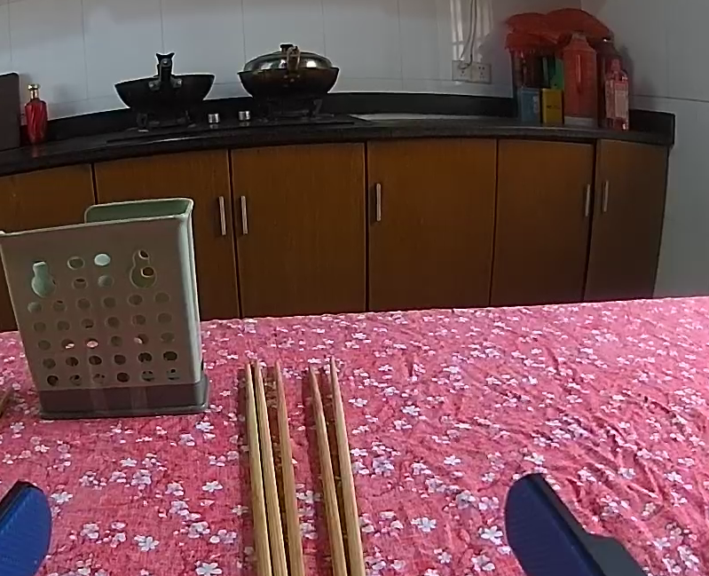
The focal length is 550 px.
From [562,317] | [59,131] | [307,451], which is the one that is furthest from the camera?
[59,131]

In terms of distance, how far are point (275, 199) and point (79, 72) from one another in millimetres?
951

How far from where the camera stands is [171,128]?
1500 mm

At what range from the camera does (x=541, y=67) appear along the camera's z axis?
1927mm

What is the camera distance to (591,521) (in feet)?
0.84

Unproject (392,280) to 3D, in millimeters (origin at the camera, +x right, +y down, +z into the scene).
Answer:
(112, -24, 1603)

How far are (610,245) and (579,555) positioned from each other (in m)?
1.88

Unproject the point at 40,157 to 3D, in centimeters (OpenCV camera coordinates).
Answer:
(-82.0, -36.4, 125.8)

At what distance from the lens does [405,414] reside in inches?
14.41

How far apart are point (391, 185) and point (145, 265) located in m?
1.25

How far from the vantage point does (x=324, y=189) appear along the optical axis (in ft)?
4.82

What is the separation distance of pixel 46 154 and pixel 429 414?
132.8cm

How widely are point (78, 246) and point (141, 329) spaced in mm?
69

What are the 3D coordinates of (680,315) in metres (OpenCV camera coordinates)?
(0.379, 0.024, 0.553)

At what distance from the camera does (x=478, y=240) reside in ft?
5.34

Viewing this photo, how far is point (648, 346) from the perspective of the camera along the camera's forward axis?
0.47m

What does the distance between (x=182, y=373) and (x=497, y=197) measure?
55.05 inches

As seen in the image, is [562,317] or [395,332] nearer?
[395,332]

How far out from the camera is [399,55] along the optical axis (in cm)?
193.5

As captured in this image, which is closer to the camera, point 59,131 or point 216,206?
point 216,206

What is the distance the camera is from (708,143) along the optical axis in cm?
151.6

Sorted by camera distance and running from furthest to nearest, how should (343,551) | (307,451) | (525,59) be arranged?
1. (525,59)
2. (307,451)
3. (343,551)

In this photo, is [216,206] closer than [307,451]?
No
